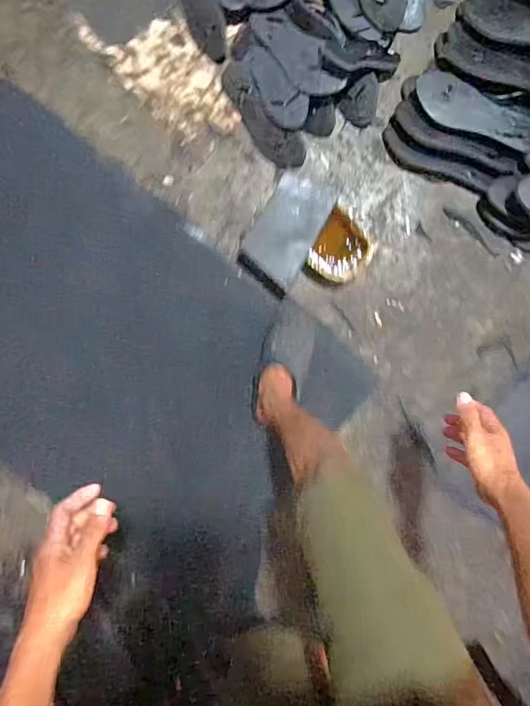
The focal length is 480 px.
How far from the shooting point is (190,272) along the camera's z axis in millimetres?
1098

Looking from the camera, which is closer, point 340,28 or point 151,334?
point 340,28

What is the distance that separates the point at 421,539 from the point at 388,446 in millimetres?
224

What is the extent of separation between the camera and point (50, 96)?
3.311ft

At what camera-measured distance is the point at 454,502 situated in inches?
41.25

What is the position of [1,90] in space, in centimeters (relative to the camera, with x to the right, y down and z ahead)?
(-56.0, -56.2, 102.0)

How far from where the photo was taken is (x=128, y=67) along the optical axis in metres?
0.976

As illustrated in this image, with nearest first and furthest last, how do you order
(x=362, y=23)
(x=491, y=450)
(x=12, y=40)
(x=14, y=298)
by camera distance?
(x=491, y=450)
(x=362, y=23)
(x=12, y=40)
(x=14, y=298)

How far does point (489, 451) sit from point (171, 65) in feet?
3.076

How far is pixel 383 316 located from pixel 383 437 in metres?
0.266

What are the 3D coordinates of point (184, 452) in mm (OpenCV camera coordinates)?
(-192, 237, 1205)

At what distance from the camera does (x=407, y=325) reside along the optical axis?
1034mm

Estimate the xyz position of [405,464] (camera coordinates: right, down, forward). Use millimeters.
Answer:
(325, 252, 1113)

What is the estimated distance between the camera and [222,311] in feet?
3.616

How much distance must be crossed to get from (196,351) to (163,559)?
0.495 meters

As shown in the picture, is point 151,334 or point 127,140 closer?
point 127,140

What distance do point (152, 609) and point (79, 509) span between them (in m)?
0.728

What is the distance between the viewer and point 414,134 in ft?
3.046

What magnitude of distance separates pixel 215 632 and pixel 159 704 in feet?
0.572

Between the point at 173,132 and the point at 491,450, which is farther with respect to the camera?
the point at 173,132

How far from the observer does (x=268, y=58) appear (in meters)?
0.911

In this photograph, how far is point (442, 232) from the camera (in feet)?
3.235

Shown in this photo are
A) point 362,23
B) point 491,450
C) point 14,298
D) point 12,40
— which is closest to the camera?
point 491,450
